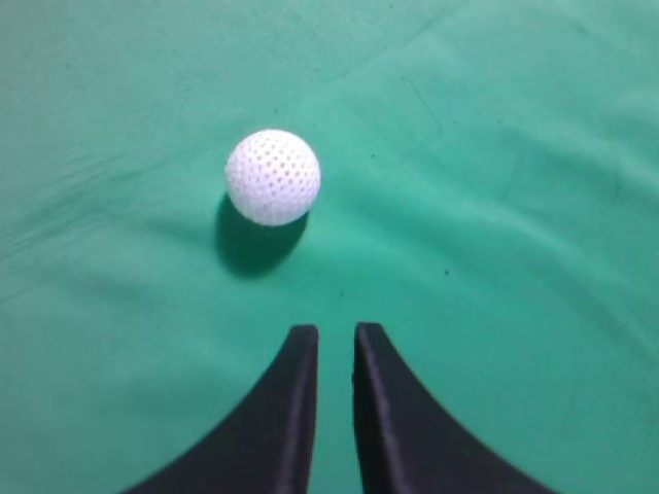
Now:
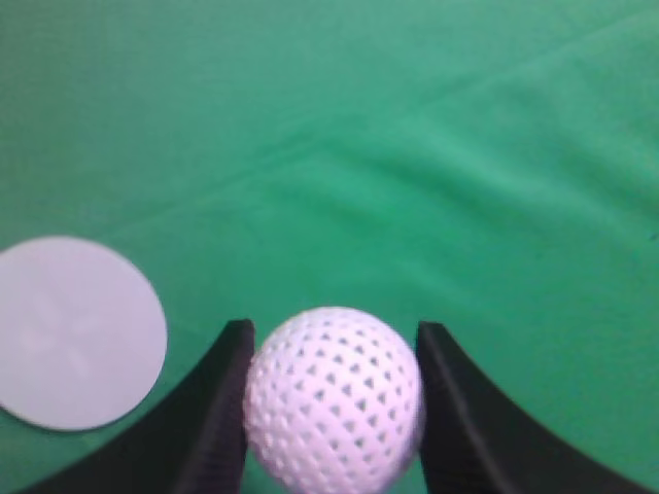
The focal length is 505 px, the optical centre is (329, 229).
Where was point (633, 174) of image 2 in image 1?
[406, 228]
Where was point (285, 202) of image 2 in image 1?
[37, 307]
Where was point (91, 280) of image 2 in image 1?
out of view
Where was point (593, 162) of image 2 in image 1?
[365, 220]
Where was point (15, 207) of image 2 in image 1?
out of view
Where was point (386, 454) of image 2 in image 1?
moved
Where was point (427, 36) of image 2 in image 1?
[178, 109]
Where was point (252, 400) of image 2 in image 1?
moved
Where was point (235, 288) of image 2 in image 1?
out of view
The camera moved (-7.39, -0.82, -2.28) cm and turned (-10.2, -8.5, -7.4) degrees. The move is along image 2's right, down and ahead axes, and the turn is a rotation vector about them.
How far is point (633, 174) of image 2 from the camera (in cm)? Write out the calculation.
In image 1: (406, 228)
Lens distortion: small
Without the rotation = (406, 228) rotated by (10.2, 8.5, 7.4) degrees = (492, 151)
Parallax in x = 492 - 633 = -141 px
Pixels from centre = 492 - 329 = 163 px
Depth = (focal length × move right - pixels from centre × move ahead) / parallax = (505 × (-7.39) - 163 × (-2.28)) / (-141) = (-3731.95 - (-371.64)) / (-141) = -3360.31 / (-141) = 23.8 cm
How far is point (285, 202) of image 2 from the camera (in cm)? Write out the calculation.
In image 1: (37, 307)
Lens distortion: small
Without the rotation = (37, 307) rotated by (10.2, 8.5, 7.4) degrees = (129, 184)
Parallax in x = 129 - 285 = -156 px
Pixels from centre = 129 - 329 = -200 px
Depth = (focal length × move right - pixels from centre × move ahead) / parallax = (505 × (-7.39) - (-200) × (-2.28)) / (-156) = (-3731.95 - 456) / (-156) = -4187.95 / (-156) = 26.8 cm
